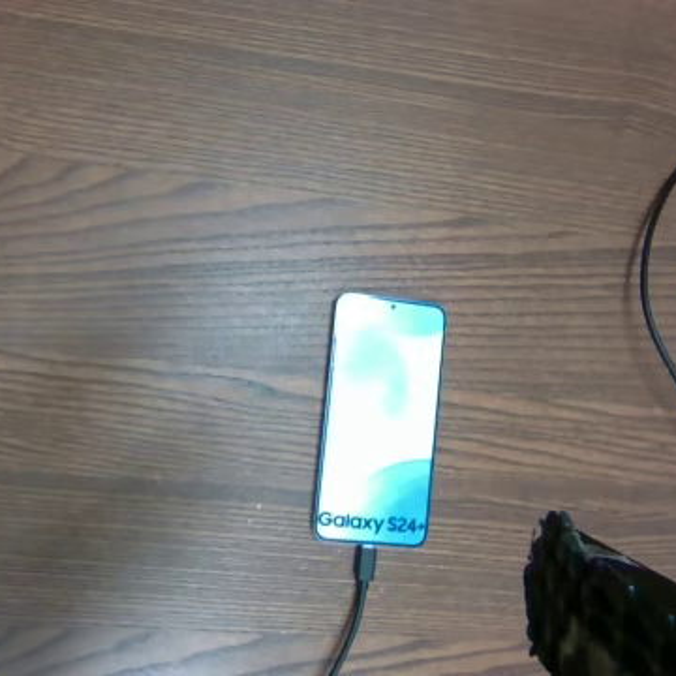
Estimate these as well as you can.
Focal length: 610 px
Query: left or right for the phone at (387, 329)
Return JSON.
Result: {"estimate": "right"}
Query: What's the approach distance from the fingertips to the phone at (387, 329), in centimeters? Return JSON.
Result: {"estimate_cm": 29.1}
